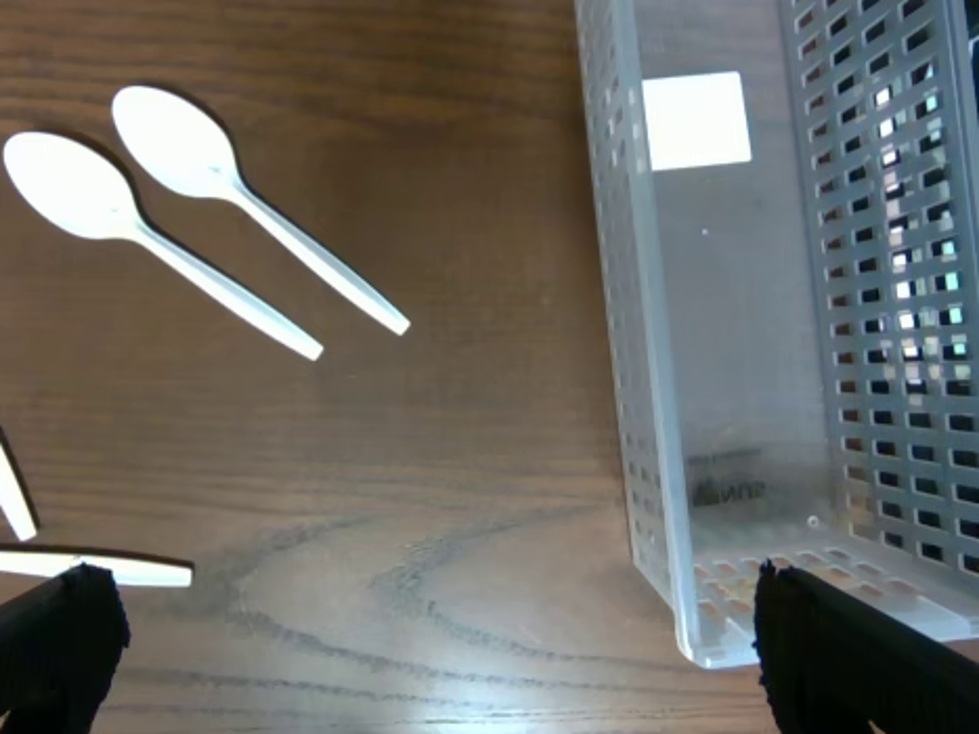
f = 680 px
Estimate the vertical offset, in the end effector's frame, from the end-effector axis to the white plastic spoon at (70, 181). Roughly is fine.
up: 10 millimetres
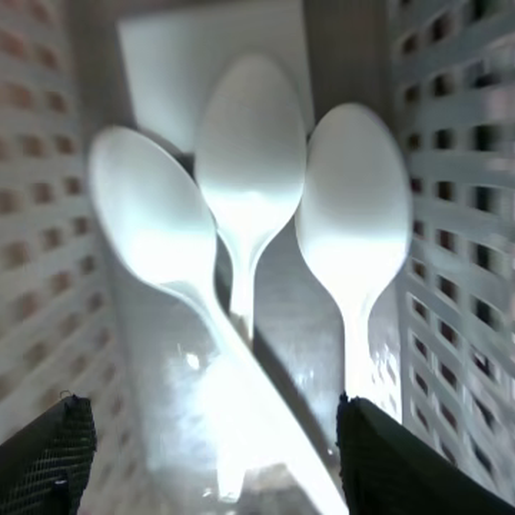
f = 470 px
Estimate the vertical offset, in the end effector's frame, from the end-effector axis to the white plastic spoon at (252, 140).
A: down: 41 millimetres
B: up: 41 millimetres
B
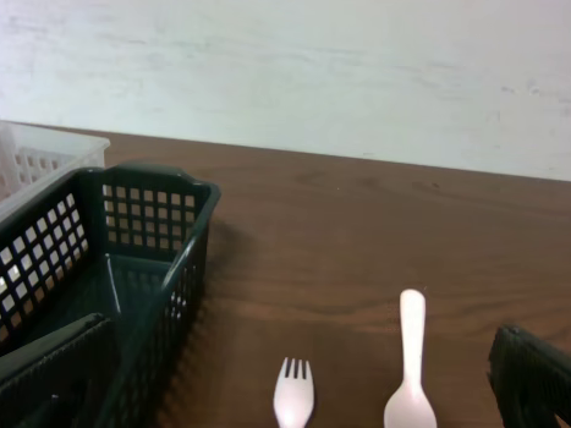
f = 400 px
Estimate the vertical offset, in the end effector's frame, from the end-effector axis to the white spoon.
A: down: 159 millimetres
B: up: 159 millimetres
A
